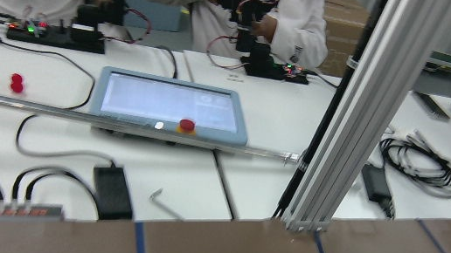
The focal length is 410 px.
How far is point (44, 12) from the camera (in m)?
1.01
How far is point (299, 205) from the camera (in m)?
0.56
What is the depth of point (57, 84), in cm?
78.9
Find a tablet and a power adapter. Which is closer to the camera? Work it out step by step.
Tablet: pixel (144, 99), depth ≈ 81.1 cm
Power adapter: pixel (111, 188), depth ≈ 61.3 cm
Compare the depths: 61.3 < 81.1
Closer: power adapter
